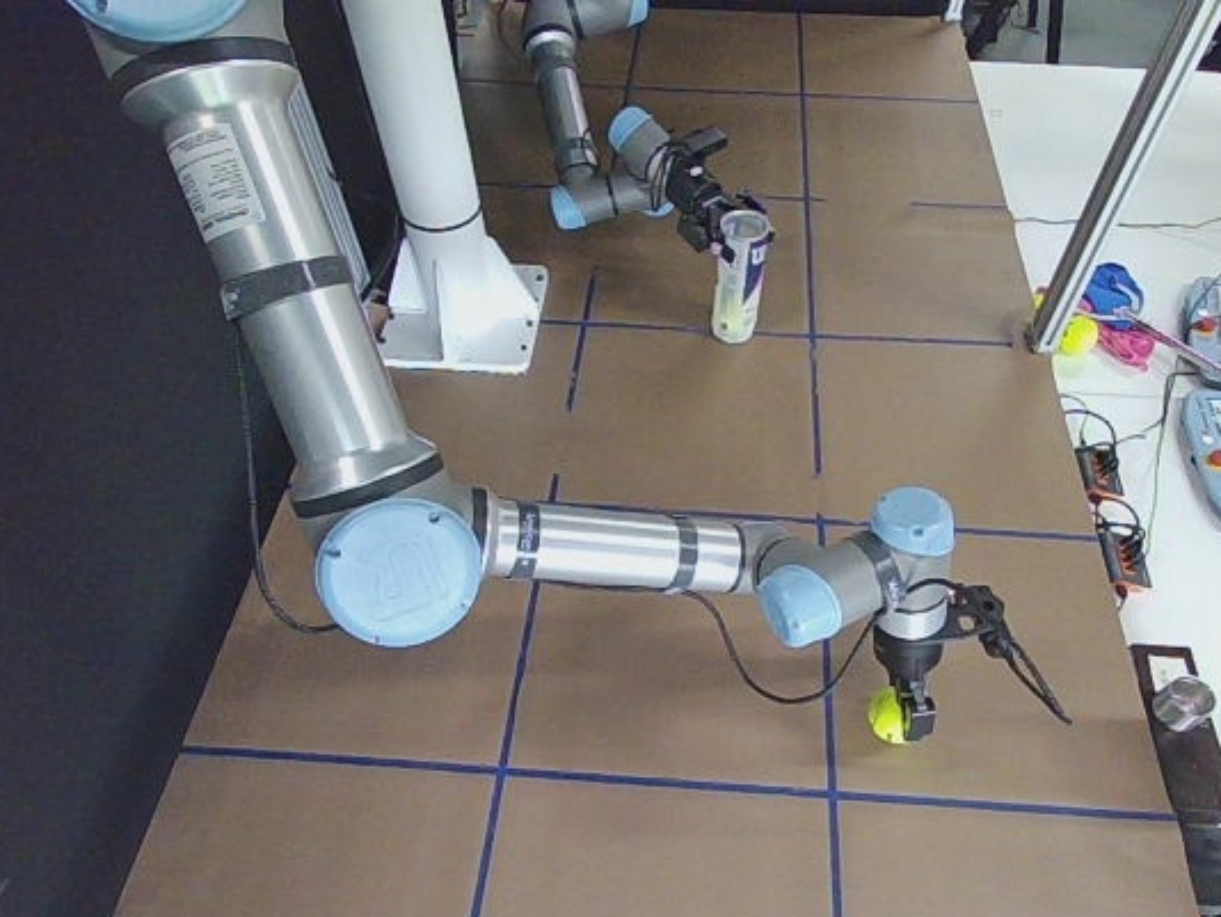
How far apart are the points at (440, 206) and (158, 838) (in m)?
0.907
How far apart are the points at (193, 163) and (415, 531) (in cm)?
27.7
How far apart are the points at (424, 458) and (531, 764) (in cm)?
52.3
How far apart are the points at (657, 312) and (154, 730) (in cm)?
101.5
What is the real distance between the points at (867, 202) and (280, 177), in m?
1.388
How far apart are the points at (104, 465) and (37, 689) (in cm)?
25.7
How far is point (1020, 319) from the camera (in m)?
1.490
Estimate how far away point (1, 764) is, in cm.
86.1
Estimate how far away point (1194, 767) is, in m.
1.067
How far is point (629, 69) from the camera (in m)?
1.999
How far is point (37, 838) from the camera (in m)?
0.939
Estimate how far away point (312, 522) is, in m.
0.617
